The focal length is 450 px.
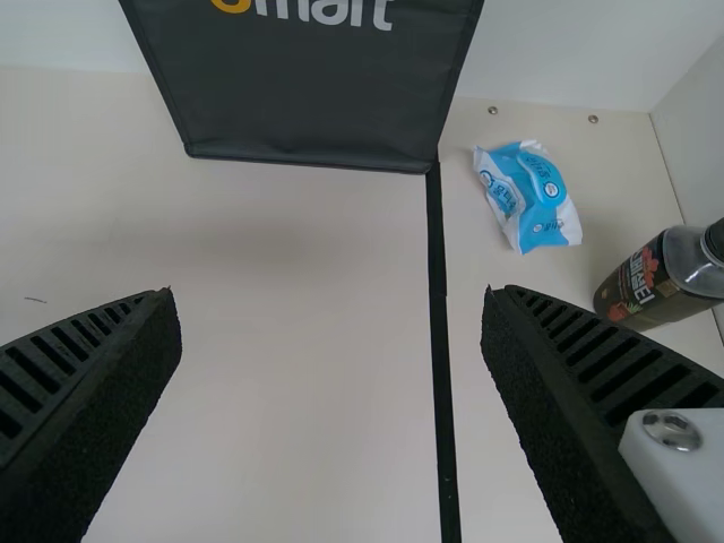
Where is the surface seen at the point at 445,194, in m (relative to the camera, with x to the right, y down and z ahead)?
(0.098, -0.091, 0.528)

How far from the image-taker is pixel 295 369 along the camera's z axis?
1.405 feet

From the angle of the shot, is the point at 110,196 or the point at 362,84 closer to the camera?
the point at 362,84

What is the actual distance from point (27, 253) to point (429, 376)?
434 millimetres

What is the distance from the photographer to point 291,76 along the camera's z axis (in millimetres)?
422

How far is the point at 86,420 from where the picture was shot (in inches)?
2.90

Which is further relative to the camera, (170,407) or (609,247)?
(609,247)

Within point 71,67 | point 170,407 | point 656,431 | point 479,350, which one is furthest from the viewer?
point 71,67

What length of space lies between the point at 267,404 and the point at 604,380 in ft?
1.233

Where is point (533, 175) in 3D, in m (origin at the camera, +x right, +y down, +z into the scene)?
(0.179, -0.100, 0.465)

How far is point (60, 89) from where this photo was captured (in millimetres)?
554

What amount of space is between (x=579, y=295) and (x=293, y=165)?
1.173 ft

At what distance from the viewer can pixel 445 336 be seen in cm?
45.4

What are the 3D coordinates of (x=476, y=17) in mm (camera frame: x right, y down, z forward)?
(95, -211, 367)

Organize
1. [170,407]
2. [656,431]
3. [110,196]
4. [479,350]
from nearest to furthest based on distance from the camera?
[656,431] → [170,407] → [479,350] → [110,196]

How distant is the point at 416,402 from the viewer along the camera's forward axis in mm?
424

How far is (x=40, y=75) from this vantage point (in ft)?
1.843

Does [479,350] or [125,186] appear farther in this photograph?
[125,186]

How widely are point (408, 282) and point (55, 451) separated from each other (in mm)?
421

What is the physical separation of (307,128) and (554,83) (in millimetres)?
338

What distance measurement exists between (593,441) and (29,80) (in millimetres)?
721

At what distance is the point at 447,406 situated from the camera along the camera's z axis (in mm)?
424

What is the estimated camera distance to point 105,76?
56.8 cm
